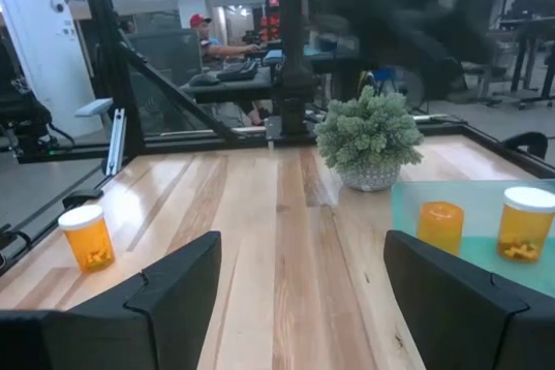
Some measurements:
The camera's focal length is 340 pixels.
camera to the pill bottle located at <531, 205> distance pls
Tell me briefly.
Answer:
The camera is separated from the pill bottle located at <531, 205> by 31.8 centimetres.
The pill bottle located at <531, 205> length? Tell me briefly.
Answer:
At its longest, the pill bottle located at <531, 205> measures roughly 7.6 centimetres.
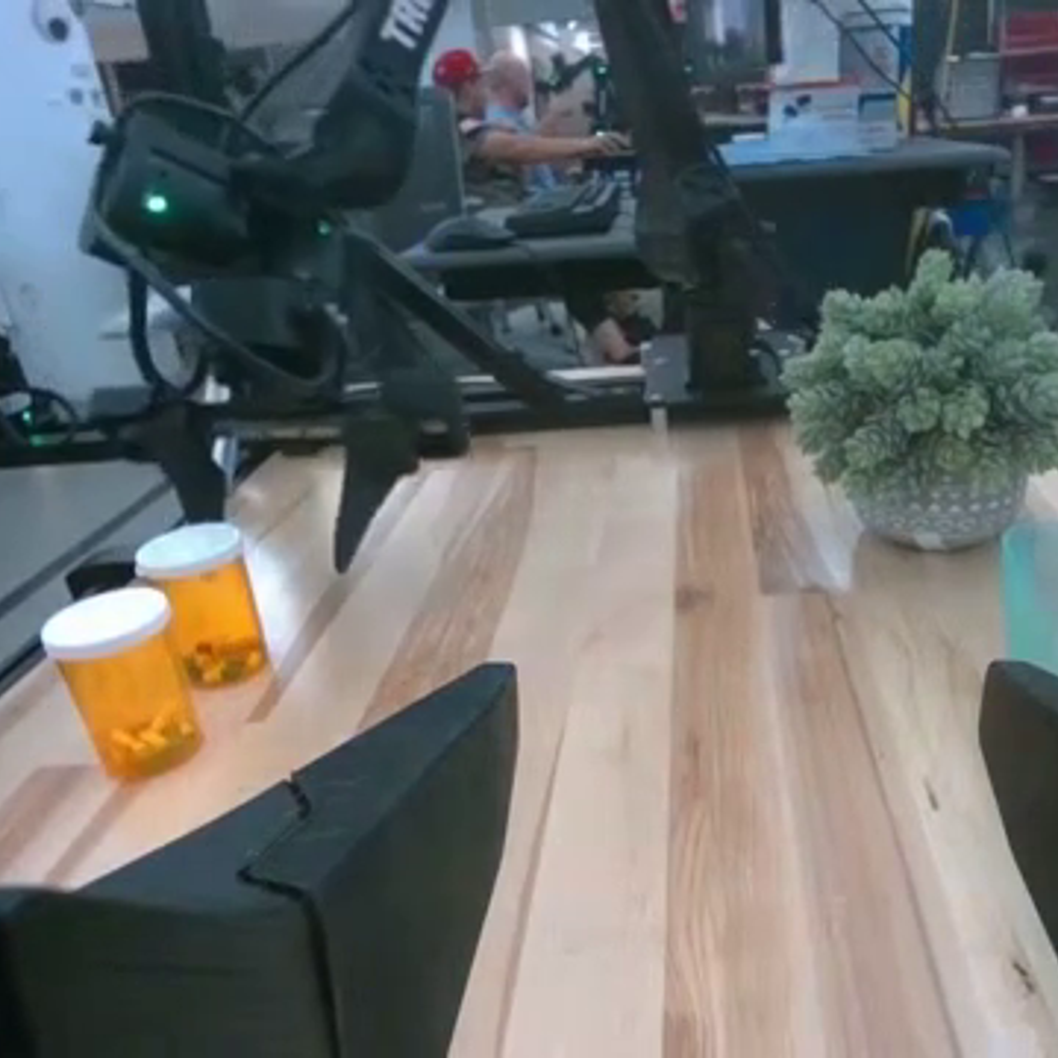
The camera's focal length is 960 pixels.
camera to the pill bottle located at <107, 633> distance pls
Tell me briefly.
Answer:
The camera is separated from the pill bottle located at <107, 633> by 35.4 centimetres.
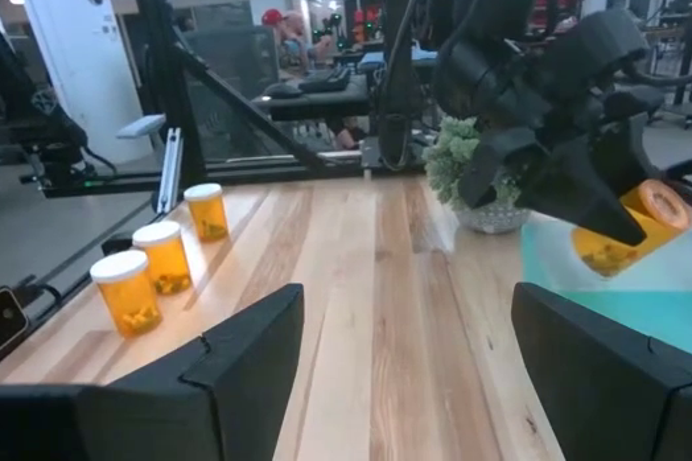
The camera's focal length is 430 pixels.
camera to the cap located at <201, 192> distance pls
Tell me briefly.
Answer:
The camera is separated from the cap located at <201, 192> by 55.0 centimetres.
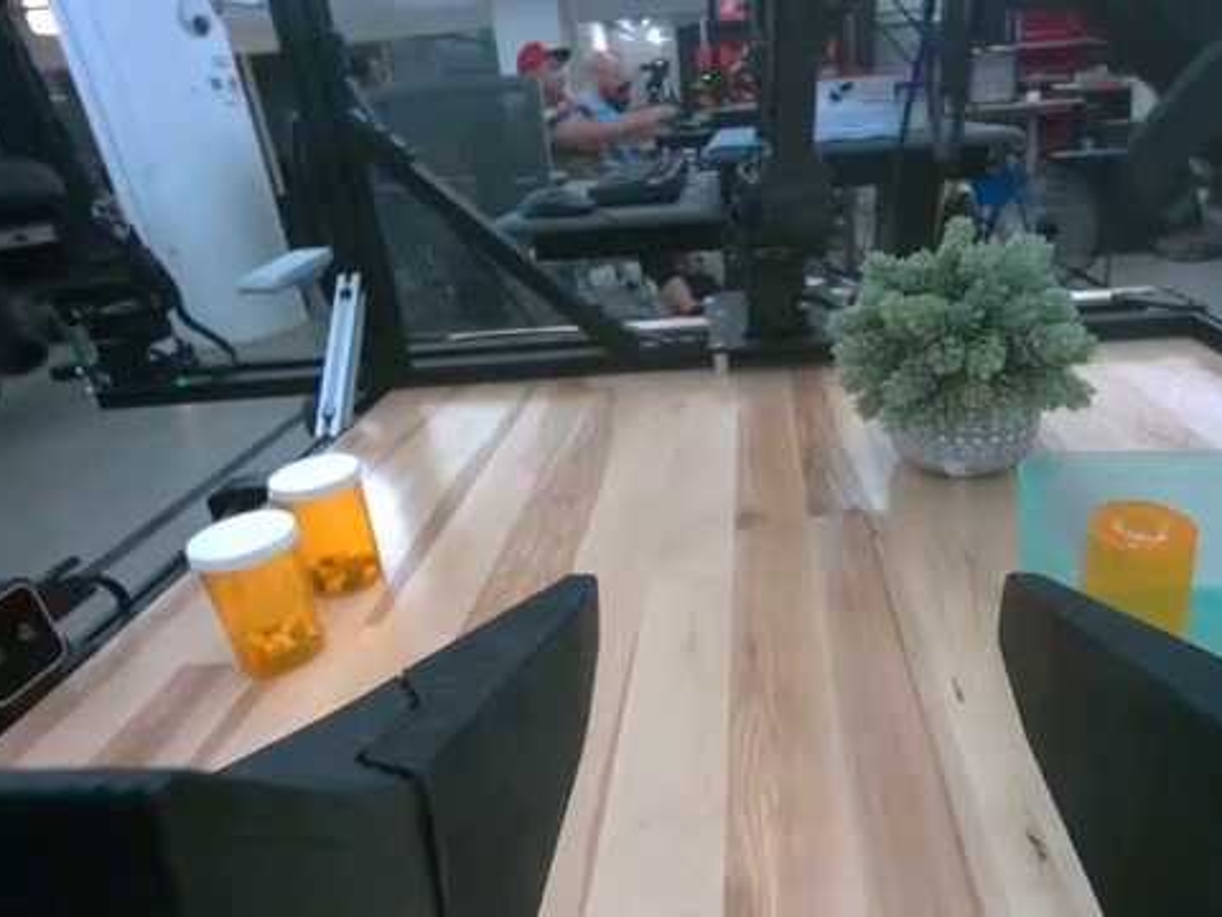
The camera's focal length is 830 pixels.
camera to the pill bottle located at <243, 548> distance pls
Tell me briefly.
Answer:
The camera is separated from the pill bottle located at <243, 548> by 35.4 centimetres.
